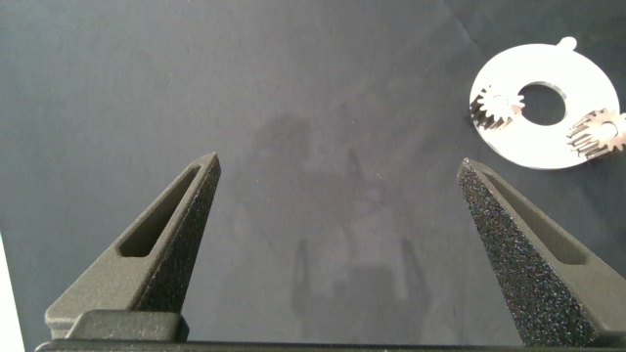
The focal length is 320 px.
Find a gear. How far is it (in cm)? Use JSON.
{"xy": [496, 108], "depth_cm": 30.4}
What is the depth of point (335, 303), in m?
0.31
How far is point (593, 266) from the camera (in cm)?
7.6
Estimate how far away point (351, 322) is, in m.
0.30
